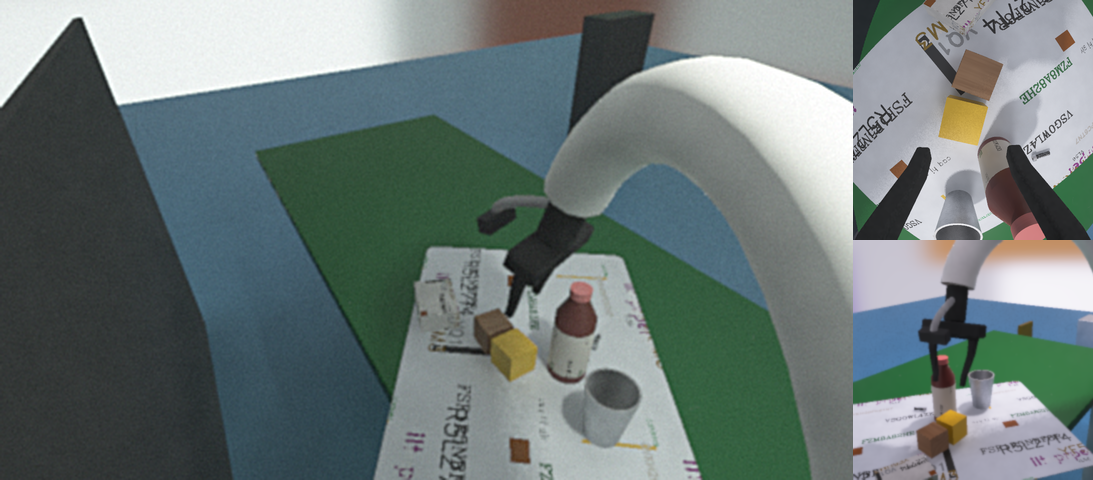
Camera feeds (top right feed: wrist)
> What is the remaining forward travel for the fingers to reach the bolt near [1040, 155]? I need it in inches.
~4.0 inches
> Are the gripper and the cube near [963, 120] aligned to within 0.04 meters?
Yep
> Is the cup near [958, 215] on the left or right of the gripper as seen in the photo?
Left
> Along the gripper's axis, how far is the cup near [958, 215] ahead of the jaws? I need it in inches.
~0.9 inches
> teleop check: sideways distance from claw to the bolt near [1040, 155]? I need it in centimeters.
Right by 12.0 centimeters
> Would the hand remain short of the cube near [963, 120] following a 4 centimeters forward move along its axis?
Yep
